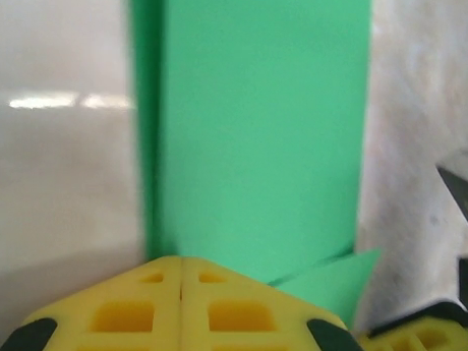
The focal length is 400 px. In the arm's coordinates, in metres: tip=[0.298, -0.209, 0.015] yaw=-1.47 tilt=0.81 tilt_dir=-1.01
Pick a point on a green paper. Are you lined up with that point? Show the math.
Green paper: pixel (261, 107)
Where the gripper would land if lowered vertically: (172, 271)
Offset right in the picture ≈ 0.027 m
Offset up in the picture ≈ 0.038 m
Picture right, in the arm's axes = (cos(yaw), sin(yaw)) = (cos(-1.47), sin(-1.47)) = (0.101, -0.995)
Picture up, in the arm's axes = (-sin(yaw), cos(yaw)) = (0.995, 0.101)
Move = offset right × picture right + offset up × picture up = 0.027 × (0.101, -0.995) + 0.038 × (0.995, 0.101) = (0.041, -0.023) m
Goal = tip + move = (0.298, -0.209) + (0.041, -0.023) = (0.339, -0.232) m
Length of the move = √(0.041² + (-0.023)²) = 0.047 m
Lined up (within 0.02 m)? 0.047 ≥ 0.02, so no
